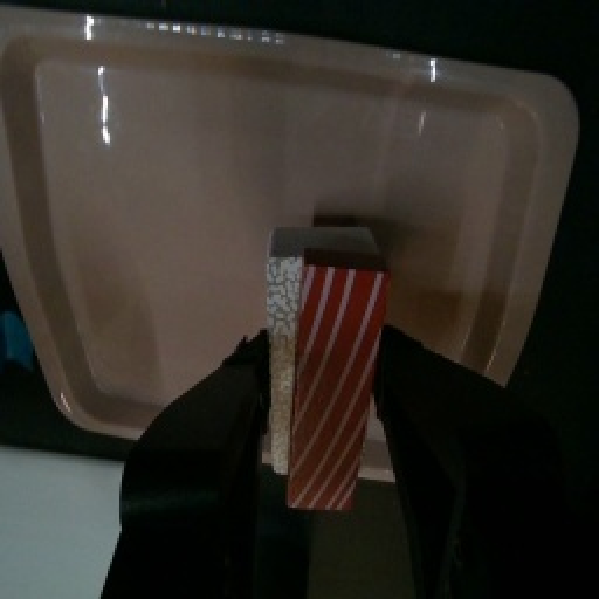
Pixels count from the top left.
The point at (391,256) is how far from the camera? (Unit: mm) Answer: 129 mm
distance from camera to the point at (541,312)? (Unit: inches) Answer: 5.4 in
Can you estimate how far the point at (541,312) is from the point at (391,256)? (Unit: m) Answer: 0.061 m
